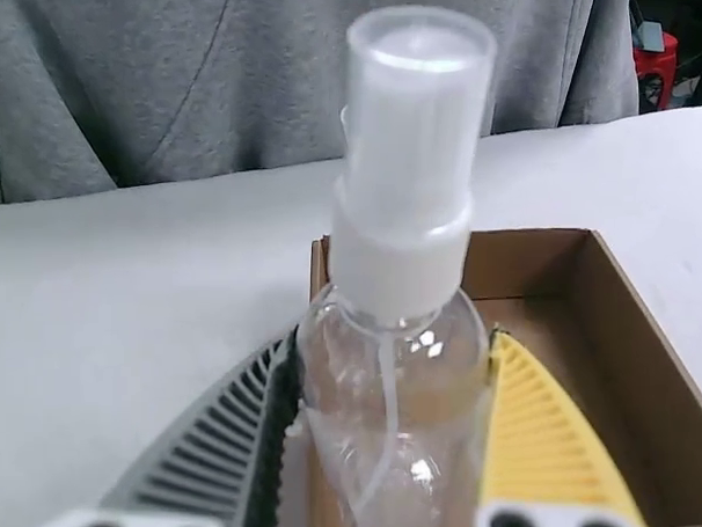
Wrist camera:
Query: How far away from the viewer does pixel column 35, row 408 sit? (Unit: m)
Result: Somewhere near 0.275 m.
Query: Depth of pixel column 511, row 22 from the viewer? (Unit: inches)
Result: 14.8 in.
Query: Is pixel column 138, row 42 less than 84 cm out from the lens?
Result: yes
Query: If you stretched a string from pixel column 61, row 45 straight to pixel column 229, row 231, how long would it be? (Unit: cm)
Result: Around 16.4 cm, point to point.
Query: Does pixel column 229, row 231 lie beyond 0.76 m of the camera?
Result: no
